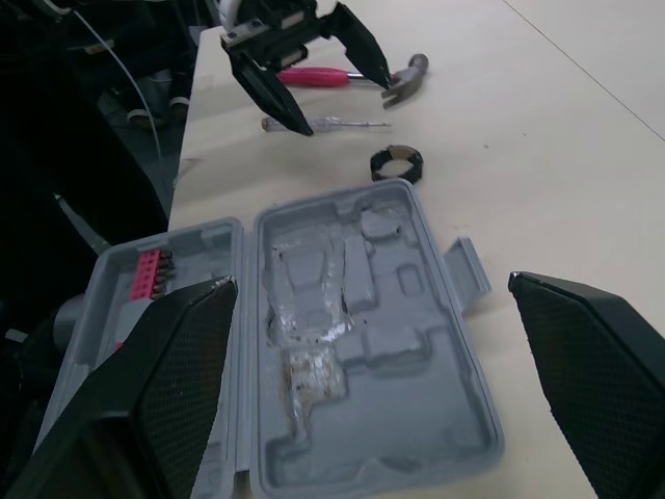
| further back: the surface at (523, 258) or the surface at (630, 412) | The surface at (523, 258) |
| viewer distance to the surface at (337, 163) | 362 millimetres |
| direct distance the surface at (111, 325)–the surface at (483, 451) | 245 millimetres |
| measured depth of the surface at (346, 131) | 392 millimetres |
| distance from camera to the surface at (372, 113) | 402 millimetres |
